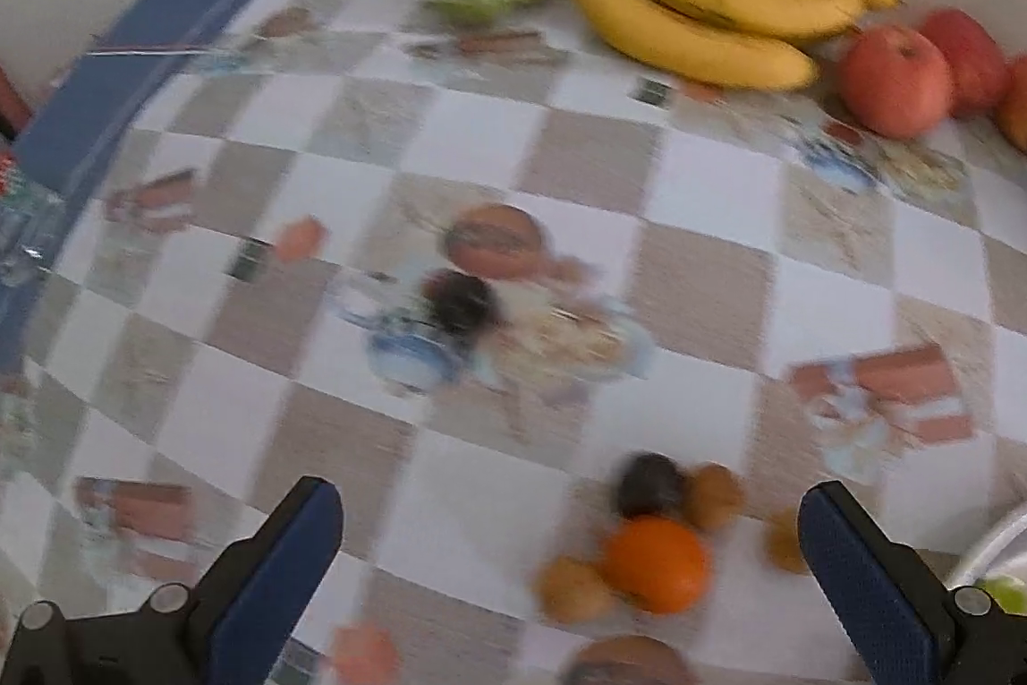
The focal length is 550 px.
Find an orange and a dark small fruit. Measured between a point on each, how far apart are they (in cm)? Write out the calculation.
Orange: at (653, 560), depth ≈ 16.9 cm
Dark small fruit: at (653, 483), depth ≈ 18.9 cm
Offset across the image ≈ 2.2 cm
Depth offset = 18.9 - 16.9 = 2.0 cm
Total distance = √(offset across the image² + depth offset²) = √(2.2² + 2.0²) = 3.0 cm
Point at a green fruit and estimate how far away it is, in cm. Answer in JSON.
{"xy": [1005, 584], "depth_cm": 15.6}
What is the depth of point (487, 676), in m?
0.178
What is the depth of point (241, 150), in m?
0.289
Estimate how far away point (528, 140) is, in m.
0.283
